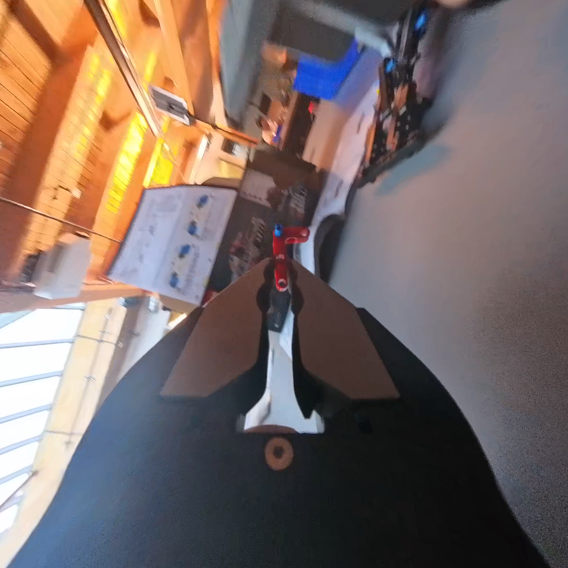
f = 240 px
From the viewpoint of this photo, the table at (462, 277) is 12.1 cm away.
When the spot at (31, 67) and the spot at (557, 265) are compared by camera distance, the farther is the spot at (31, 67).
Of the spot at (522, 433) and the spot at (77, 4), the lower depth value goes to the spot at (522, 433).
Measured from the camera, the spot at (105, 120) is 384.3 cm away.
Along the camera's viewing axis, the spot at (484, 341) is 10.3 cm out.
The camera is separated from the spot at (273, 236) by 15.1 cm.
